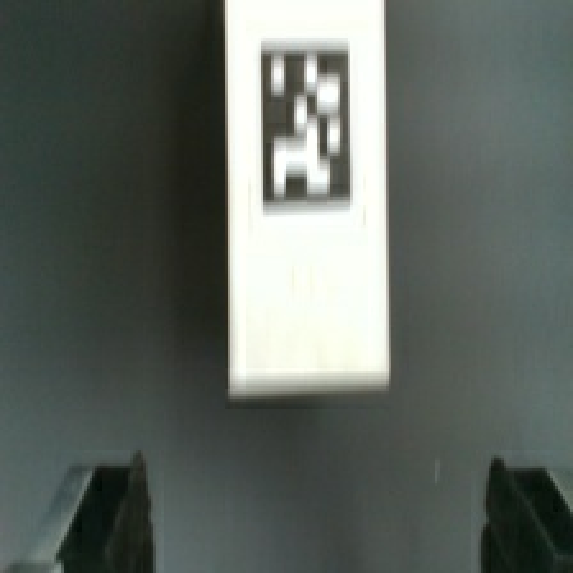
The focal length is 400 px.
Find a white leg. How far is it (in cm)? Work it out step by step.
Location: (308, 226)
Edges: (229, 199), (388, 198)
Span in pixels = √((388 - 229)² + (199 - 198)²) = 159 px
Real span ≈ 3.5 cm
Distance = focal length · real span / span in pixels = 400 · 3.5 / 159 = 8.8 cm
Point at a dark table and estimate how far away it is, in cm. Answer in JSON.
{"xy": [90, 231], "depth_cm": 11.9}
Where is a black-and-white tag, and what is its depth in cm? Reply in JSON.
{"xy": [308, 124], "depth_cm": 8.9}
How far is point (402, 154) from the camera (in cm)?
12.6
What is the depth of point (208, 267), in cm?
12.1
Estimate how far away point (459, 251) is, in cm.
12.7
